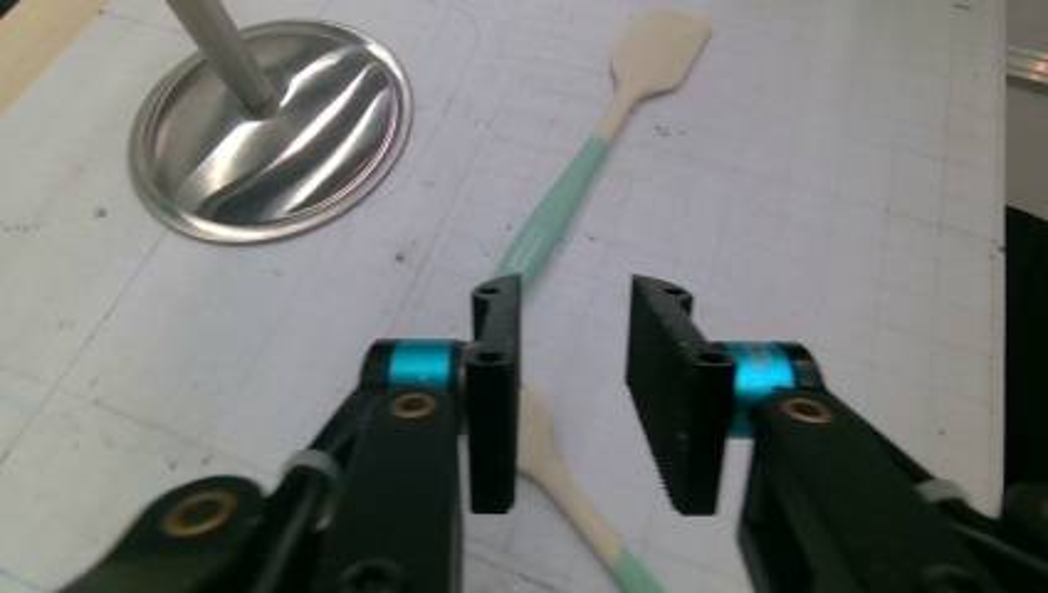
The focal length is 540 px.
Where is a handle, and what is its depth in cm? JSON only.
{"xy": [201, 28], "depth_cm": 22.1}
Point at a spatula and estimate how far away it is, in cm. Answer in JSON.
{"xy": [661, 45], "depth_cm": 29.5}
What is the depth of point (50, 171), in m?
0.27
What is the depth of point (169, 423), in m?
0.22
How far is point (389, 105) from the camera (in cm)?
27.9
